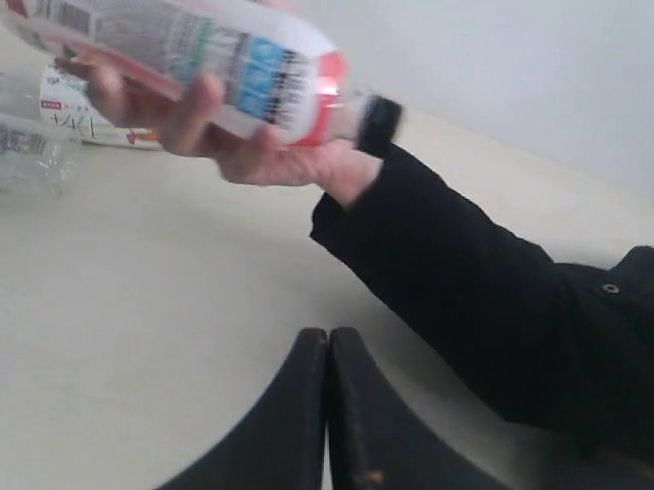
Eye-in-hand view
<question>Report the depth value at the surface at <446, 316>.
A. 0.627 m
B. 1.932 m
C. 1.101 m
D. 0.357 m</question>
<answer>D</answer>
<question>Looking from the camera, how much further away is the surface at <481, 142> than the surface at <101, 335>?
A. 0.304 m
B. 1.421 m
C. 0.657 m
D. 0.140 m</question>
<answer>A</answer>
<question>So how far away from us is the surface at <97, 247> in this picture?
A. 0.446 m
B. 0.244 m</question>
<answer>A</answer>
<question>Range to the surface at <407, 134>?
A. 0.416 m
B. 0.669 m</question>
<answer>B</answer>
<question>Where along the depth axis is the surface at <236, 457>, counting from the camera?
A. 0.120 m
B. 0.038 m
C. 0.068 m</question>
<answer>C</answer>
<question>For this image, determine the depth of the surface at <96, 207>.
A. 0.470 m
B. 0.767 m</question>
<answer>A</answer>
